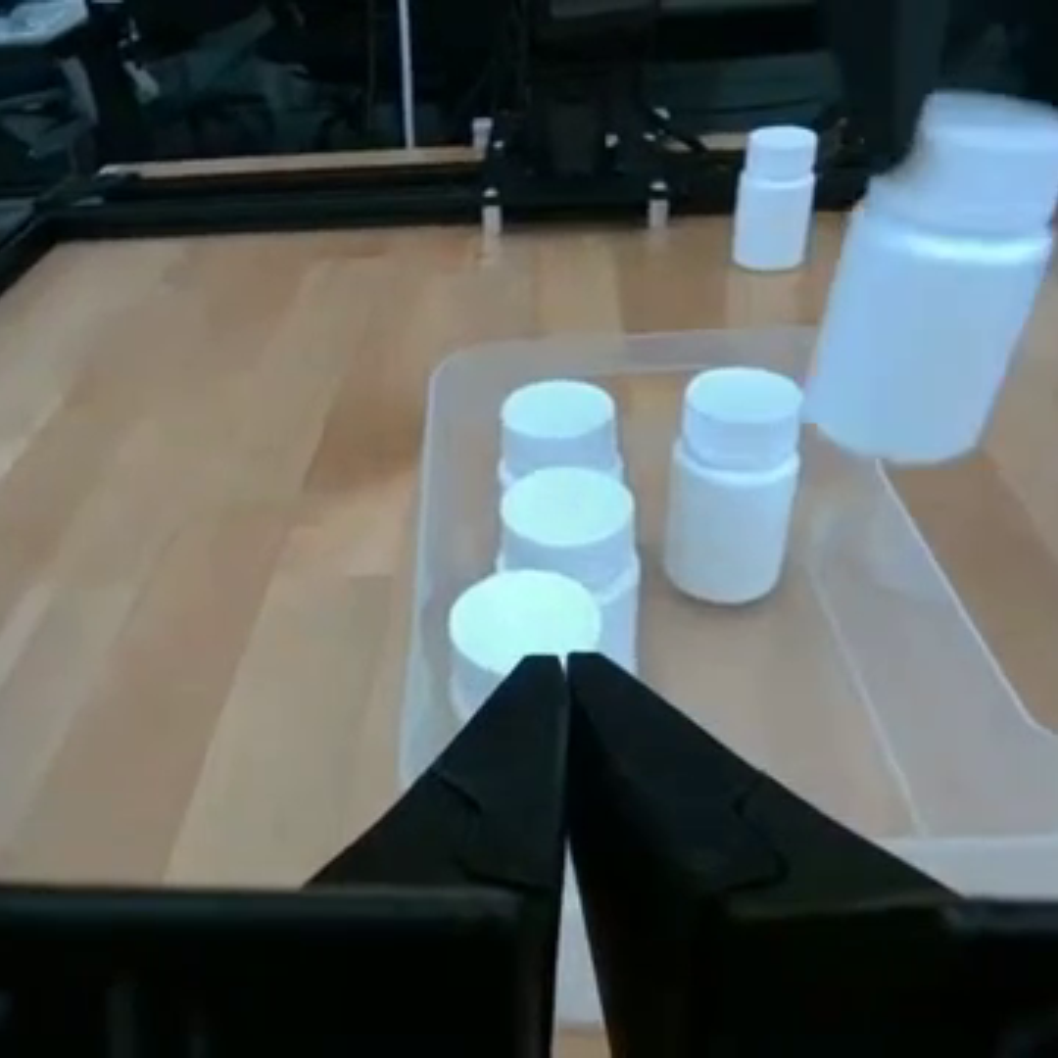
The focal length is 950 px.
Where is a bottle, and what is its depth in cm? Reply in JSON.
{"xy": [947, 248], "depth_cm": 18.6}
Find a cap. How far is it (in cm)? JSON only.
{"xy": [739, 398], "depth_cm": 30.0}
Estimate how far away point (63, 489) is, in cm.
41.8
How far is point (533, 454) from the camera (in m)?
0.288
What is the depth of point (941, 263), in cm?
18.7
